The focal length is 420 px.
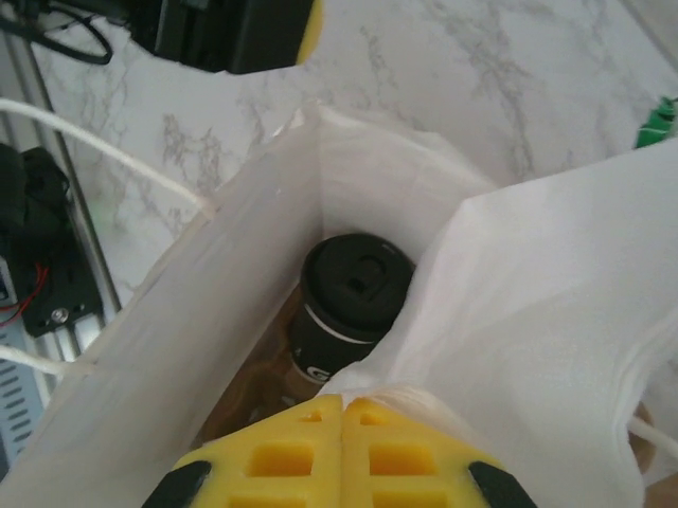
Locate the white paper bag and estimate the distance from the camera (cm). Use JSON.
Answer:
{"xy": [217, 291], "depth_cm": 22.6}

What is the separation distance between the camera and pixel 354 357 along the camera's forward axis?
0.300 m

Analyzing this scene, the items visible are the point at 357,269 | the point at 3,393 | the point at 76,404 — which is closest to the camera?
the point at 76,404

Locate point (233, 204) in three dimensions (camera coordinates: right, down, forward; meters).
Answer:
(-0.046, -0.023, 0.183)

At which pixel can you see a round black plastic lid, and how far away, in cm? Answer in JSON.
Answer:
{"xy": [355, 280], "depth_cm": 28.4}

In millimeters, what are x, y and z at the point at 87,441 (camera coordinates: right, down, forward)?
(-112, 83, 185)

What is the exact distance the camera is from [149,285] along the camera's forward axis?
16.6 centimetres

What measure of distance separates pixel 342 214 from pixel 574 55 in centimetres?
42.8

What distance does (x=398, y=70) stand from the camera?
1.646ft

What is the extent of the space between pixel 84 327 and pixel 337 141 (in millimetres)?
344

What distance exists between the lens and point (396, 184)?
0.767 feet

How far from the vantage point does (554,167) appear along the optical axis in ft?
1.556

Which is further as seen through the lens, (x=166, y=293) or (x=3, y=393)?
(x=3, y=393)

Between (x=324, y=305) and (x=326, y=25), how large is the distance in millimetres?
398

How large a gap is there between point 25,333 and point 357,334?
345 mm

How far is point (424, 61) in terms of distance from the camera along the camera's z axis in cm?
50.7

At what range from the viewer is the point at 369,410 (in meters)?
0.083

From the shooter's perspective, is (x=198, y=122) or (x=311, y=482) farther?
(x=198, y=122)

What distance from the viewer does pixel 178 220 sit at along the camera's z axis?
17.47 inches
